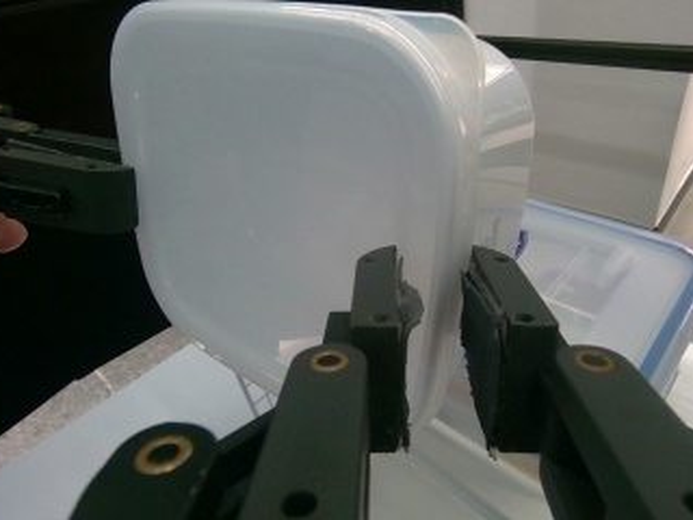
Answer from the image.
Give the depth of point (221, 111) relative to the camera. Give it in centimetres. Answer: The camera sees point (221, 111) at a depth of 14.2 centimetres.
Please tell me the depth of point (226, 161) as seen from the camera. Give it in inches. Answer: From the lens, point (226, 161) is about 6.0 inches away.
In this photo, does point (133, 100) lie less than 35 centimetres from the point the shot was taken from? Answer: yes
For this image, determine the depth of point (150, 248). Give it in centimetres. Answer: The distance between the lens and point (150, 248) is 19.0 centimetres.
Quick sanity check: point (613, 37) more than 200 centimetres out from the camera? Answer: no
